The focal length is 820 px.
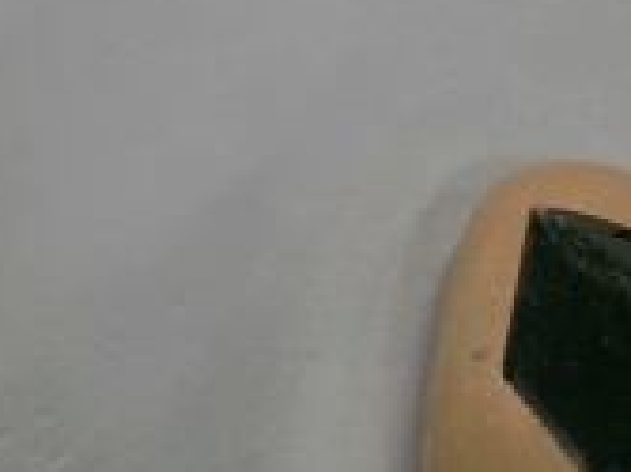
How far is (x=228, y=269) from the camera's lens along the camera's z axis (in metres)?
0.18

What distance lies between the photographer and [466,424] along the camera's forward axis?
0.16 metres

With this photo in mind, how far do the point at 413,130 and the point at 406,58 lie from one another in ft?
0.07

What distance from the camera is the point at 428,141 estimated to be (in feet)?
0.68

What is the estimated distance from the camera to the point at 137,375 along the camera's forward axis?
0.17 metres

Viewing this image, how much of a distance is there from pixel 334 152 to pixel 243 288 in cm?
4.1

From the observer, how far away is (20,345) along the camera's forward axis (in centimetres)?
16.7

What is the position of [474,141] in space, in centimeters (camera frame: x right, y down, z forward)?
(3.7, -2.2, 20.8)

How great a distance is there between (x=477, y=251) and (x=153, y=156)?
0.248 feet

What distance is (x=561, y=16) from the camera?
0.23 metres

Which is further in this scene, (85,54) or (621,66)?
(621,66)

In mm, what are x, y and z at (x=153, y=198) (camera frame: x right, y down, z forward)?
(-38, -9, 187)

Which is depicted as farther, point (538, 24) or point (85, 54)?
point (538, 24)

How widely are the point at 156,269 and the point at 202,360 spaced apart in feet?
0.08

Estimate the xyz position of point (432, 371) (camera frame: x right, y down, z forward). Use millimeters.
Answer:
(23, 28, 171)

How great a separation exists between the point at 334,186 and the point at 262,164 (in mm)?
18

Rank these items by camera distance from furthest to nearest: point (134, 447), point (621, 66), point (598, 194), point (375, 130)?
1. point (621, 66)
2. point (375, 130)
3. point (598, 194)
4. point (134, 447)

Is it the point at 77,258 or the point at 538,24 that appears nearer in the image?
the point at 77,258

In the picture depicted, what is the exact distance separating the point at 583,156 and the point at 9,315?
0.460 feet

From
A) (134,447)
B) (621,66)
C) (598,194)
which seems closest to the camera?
(134,447)

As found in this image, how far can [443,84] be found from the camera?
21.3 cm

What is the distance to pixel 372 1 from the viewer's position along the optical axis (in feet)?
0.72

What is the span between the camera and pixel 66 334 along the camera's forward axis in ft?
0.56
